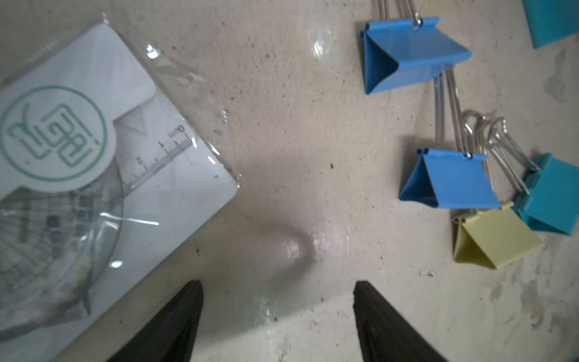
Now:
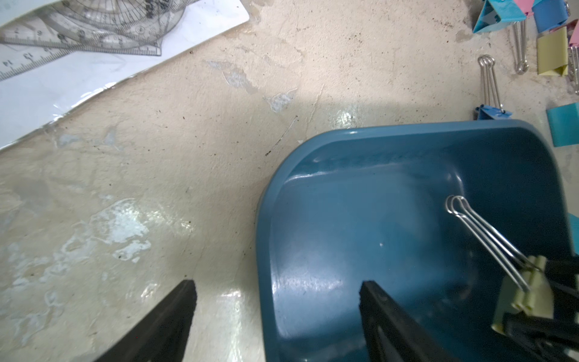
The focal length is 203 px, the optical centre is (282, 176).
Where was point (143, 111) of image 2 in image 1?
out of view
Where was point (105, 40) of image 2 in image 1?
out of view
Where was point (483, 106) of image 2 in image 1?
[362, 28]
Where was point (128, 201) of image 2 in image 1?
out of view
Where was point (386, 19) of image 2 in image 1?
out of view
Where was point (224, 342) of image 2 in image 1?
out of view
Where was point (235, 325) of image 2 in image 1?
out of view
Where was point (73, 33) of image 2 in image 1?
out of view
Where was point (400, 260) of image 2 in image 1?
out of view
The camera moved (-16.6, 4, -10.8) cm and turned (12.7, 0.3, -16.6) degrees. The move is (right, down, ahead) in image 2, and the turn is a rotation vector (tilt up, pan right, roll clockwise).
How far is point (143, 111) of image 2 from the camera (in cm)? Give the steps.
Match in image 1: out of view, so can't triangulate
Depth by eye ~ 13.0 cm
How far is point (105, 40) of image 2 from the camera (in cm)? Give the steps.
Match in image 1: out of view, so can't triangulate
Depth by eye ~ 12.3 cm
